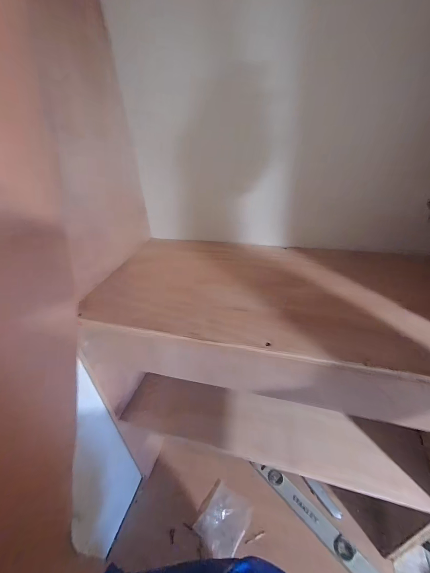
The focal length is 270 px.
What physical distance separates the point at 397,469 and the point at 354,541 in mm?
369

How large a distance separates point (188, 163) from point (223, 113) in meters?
0.124

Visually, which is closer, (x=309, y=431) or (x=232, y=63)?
(x=232, y=63)

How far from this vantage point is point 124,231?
1.922ft

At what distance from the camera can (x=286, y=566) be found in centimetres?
70.1

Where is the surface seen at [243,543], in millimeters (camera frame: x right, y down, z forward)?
(78, 708, 732)

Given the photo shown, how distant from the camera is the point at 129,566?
72.2 cm

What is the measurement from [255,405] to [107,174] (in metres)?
0.608

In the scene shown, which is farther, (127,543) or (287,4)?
(127,543)

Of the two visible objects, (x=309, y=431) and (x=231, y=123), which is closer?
(x=231, y=123)

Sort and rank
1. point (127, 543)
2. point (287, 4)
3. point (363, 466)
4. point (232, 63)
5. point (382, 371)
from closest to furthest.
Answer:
point (382, 371) < point (287, 4) < point (232, 63) < point (363, 466) < point (127, 543)

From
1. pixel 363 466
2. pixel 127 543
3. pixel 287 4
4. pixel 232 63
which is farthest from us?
pixel 127 543

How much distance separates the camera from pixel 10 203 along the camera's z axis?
0.181m

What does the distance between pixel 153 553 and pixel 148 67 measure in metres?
1.198

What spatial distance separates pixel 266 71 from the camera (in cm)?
51.1

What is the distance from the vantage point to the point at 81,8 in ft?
1.387

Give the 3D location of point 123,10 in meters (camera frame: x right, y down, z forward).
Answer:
(-0.160, -0.486, 0.466)

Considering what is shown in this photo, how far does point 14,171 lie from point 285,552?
1024 mm

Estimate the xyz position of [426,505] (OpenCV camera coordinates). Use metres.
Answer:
(0.395, 0.410, 0.497)

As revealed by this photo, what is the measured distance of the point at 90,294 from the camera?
52.0 centimetres

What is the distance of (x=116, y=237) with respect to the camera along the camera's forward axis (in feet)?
1.870

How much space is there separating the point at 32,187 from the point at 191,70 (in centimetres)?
49.3

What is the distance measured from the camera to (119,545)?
2.461 ft
